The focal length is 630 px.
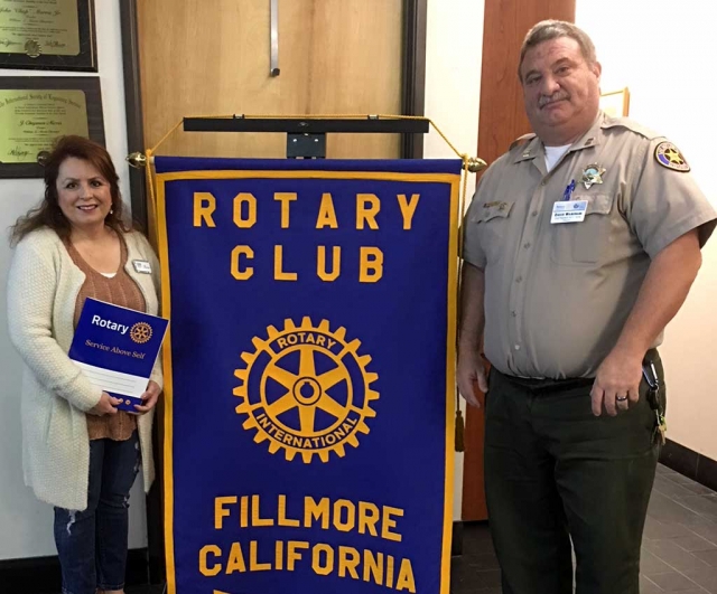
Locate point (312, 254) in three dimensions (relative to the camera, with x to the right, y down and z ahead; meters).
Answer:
(-0.13, -0.12, 1.72)

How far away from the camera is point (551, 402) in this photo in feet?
4.81

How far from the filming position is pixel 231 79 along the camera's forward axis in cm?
209

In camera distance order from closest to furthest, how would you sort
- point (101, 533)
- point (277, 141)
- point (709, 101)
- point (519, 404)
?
point (519, 404) → point (101, 533) → point (277, 141) → point (709, 101)

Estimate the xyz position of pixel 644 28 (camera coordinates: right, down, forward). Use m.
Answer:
(1.57, -1.48, 3.47)

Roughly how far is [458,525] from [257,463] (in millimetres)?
993

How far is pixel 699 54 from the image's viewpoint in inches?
120

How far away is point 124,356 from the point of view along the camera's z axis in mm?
1639

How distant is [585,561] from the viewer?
149cm

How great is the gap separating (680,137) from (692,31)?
50 centimetres

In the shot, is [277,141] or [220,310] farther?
[277,141]

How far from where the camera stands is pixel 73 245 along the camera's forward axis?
1.69 metres

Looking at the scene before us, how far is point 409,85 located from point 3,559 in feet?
6.83

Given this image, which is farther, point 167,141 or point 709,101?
point 709,101

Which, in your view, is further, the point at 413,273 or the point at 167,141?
the point at 167,141

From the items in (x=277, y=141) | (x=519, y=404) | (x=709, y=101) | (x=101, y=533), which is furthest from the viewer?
(x=709, y=101)

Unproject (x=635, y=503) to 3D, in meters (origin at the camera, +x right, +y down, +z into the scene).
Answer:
(0.63, 0.47, 1.44)

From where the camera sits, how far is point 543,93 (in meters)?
1.45

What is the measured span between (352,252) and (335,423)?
1.56 feet

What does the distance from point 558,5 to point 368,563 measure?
6.44 feet

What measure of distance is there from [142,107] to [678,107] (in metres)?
2.65

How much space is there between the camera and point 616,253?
1.39m

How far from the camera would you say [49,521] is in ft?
6.95
